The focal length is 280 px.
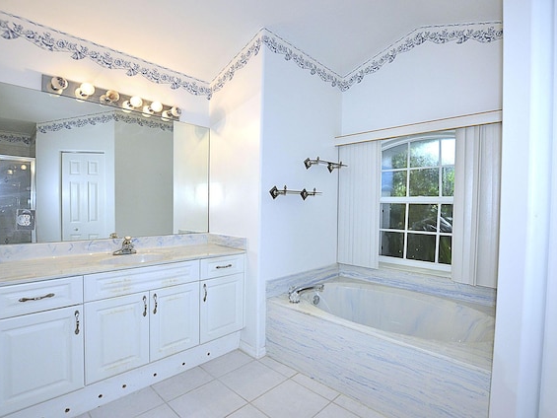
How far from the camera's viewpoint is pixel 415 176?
2.78m

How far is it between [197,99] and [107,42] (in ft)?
2.60

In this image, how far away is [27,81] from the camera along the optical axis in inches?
74.9

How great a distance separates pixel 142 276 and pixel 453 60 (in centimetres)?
287

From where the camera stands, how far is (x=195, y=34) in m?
2.20

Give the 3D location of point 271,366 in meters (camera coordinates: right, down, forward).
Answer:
(-0.05, 1.20, 2.17)

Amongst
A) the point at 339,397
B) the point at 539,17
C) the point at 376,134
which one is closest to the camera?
the point at 539,17

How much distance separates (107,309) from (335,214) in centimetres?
213

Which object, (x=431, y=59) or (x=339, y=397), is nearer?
(x=339, y=397)

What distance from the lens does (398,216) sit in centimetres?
291

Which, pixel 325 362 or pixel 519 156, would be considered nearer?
pixel 519 156

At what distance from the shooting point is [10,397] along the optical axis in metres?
1.43

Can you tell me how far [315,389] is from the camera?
6.18ft

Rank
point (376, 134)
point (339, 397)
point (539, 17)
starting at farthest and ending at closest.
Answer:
point (376, 134) > point (339, 397) > point (539, 17)

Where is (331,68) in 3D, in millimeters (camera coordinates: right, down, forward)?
(539, -1411, 2829)

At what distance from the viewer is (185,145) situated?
8.90 feet

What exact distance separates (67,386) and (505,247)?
7.42ft

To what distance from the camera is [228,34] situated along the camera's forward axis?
2241mm

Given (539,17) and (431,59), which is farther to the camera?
(431,59)

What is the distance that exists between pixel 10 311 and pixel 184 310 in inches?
36.0

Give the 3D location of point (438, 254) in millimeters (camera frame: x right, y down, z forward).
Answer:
(1519, 435, 2635)

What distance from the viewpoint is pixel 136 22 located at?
200 centimetres

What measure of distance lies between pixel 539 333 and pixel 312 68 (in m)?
2.49
